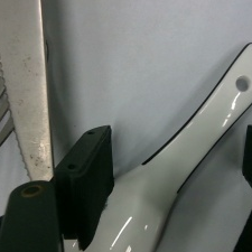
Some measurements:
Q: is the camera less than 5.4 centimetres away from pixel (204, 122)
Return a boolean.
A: false
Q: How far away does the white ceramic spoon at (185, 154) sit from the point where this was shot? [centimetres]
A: approx. 9.9 centimetres
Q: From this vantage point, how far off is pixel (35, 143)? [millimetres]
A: approx. 102 millimetres
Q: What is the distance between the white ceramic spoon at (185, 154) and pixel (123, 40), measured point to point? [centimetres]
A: approx. 5.5 centimetres
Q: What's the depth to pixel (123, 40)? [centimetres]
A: approx. 10.7 centimetres
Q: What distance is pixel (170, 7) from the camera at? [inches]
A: approx. 4.0 inches
